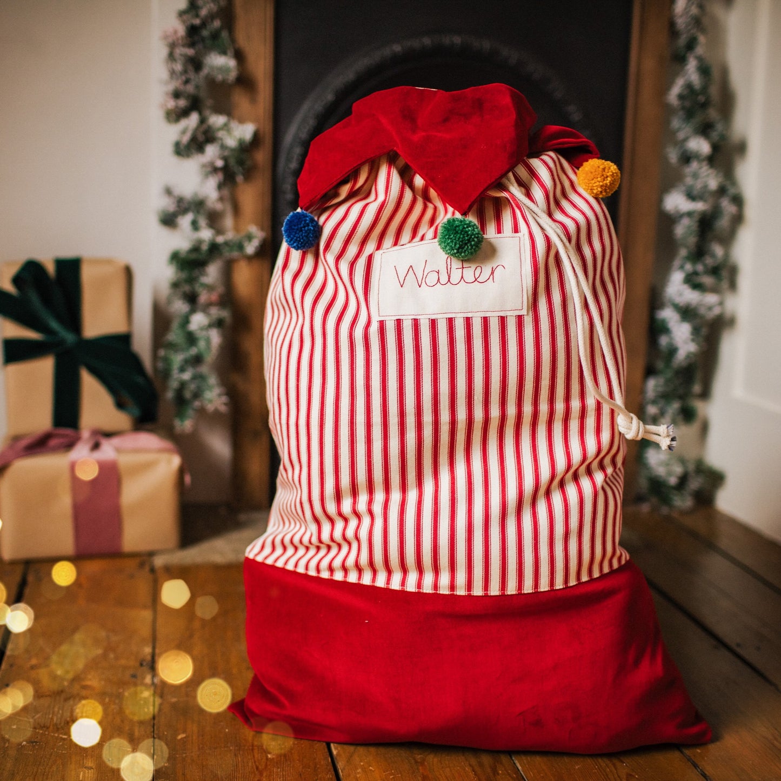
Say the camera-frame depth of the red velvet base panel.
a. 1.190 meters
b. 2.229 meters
a

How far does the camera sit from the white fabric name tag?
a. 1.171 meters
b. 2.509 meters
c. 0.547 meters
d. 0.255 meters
a

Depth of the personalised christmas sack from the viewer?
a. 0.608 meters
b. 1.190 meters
b

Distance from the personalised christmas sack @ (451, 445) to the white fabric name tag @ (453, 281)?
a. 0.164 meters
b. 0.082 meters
a

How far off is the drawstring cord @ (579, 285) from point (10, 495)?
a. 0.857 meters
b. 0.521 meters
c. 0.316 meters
a

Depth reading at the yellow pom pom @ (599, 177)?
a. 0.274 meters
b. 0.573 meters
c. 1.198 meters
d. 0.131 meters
c

